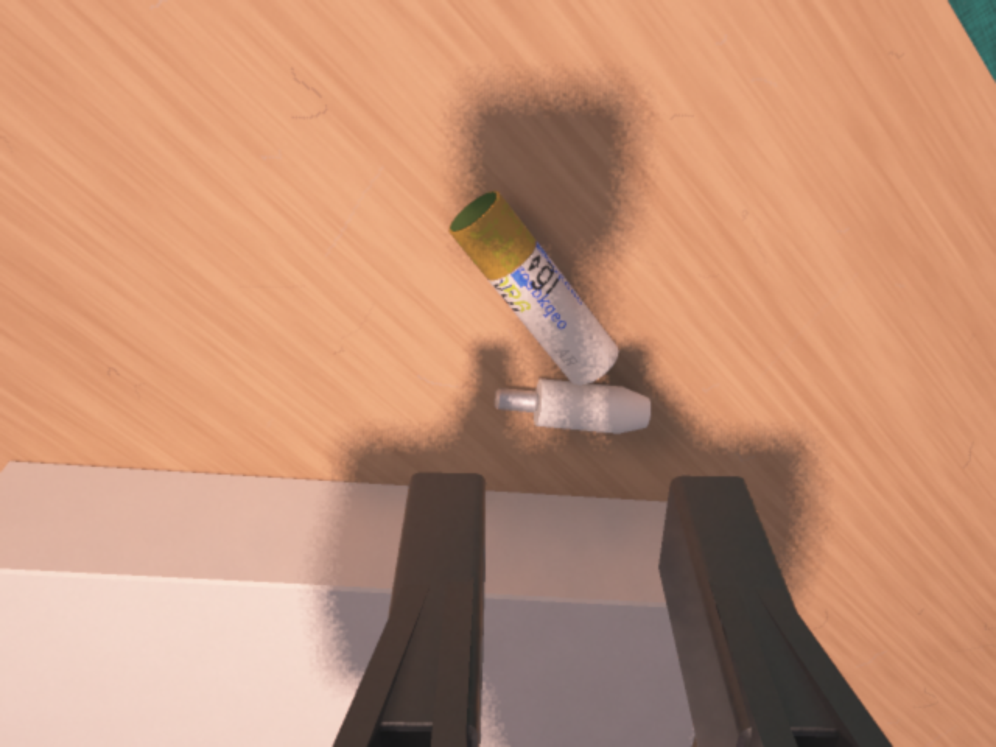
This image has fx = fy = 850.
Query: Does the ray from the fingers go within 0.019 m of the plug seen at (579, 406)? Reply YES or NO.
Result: NO
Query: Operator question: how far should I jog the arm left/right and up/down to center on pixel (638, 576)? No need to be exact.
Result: right 0.03 m, down 0.08 m
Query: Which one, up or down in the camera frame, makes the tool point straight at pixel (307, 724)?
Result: down
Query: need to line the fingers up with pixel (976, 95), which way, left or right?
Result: right
